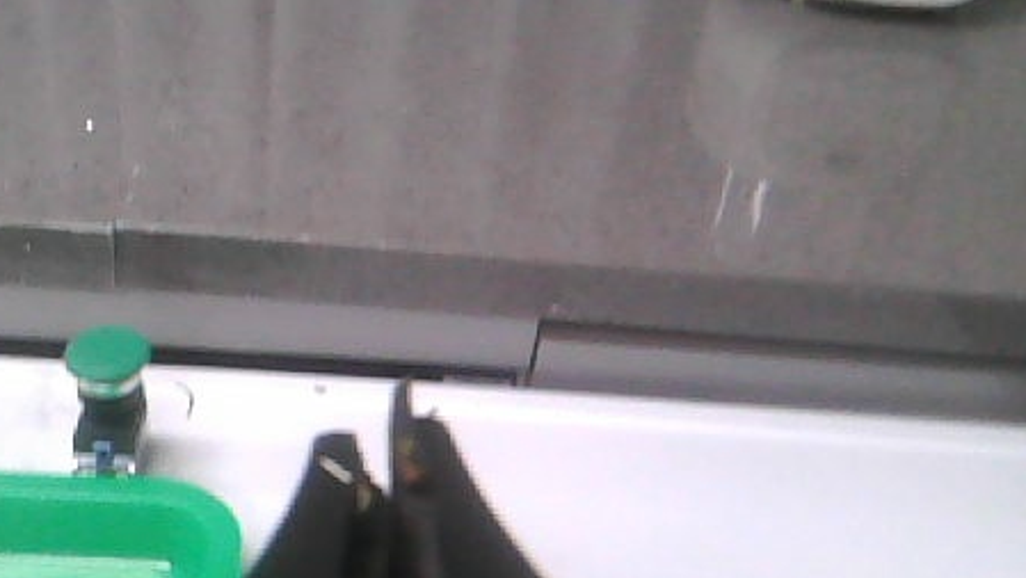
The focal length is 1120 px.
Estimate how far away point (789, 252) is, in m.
0.599
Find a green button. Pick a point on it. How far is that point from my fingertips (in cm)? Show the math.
Where the fingertips would meet: pixel (391, 515), depth: about 11.7 cm
Green button: pixel (108, 352), depth: about 51.1 cm
Forward = object depth - fingertip depth = 51.1 - 11.7 = 39.4 cm
Right of the fingertips: about -11.8 cm
Down from the fingertips: about 3.4 cm
Distance = sqrt(forward^2 + right^2 + down^2) = sqrt(39.4^2 + (-11.8)^2 + 3.4^2) = 41.3 cm
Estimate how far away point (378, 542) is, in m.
0.091
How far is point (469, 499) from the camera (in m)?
0.096
